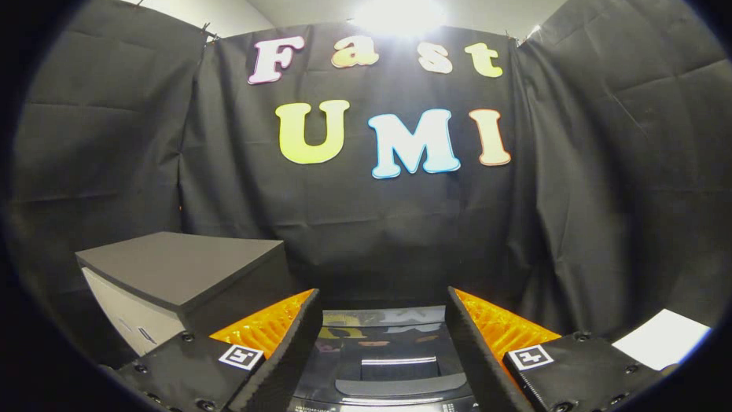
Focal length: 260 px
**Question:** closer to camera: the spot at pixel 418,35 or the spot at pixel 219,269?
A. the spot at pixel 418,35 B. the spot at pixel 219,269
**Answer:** B.

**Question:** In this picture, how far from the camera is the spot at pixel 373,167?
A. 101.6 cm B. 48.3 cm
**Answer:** A.

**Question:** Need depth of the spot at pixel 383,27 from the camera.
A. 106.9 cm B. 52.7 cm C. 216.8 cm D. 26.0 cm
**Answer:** A.

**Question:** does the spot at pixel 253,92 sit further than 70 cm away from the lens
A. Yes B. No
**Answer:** A.

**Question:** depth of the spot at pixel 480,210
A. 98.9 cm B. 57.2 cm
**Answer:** A.

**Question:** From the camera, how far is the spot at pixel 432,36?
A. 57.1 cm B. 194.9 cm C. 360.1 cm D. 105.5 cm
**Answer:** D.

